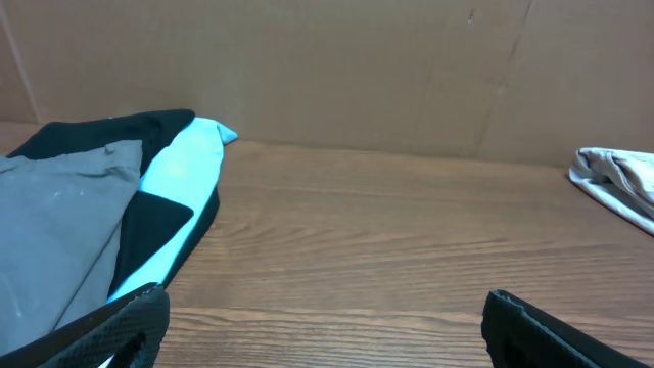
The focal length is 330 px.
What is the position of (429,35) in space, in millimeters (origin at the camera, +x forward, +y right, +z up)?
(548, 169, 249)

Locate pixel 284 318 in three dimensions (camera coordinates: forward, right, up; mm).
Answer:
(291, -38, -117)

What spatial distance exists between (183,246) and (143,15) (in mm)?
378

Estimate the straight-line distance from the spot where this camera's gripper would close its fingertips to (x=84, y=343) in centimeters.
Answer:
5.6

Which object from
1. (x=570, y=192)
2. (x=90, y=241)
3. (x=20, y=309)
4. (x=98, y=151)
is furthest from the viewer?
(x=570, y=192)

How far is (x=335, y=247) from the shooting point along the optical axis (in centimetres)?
38.2

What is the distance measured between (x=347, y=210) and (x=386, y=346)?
0.204 metres

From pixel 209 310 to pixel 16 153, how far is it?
0.401m

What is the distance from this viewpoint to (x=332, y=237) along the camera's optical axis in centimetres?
39.6

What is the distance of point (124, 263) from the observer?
29.3cm

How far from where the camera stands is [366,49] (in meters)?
0.551

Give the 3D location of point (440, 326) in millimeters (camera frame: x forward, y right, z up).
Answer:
(303, 104, -130)

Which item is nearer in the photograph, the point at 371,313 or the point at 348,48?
the point at 371,313

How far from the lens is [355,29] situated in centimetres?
53.2

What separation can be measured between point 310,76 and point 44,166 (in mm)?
389

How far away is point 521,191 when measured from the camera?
0.566 meters

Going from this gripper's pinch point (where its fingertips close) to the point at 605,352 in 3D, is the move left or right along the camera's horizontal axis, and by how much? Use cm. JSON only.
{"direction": "right", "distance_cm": 5.2}

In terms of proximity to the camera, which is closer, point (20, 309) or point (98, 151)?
point (20, 309)

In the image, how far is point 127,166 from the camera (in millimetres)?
386

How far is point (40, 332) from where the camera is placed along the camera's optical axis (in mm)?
216

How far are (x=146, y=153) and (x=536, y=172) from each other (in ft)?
2.266

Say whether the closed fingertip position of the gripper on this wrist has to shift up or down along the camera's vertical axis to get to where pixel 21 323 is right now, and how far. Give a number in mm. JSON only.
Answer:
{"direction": "down", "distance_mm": 57}

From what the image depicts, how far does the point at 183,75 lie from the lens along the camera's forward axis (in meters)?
0.546

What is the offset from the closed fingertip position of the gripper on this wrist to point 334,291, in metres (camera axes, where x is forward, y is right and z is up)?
(0.229, 0.008, -0.071)

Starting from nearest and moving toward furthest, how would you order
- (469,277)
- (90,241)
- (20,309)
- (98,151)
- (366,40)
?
(20,309), (90,241), (469,277), (98,151), (366,40)

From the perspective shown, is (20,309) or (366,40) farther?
(366,40)

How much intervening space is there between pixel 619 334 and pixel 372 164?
1.261ft
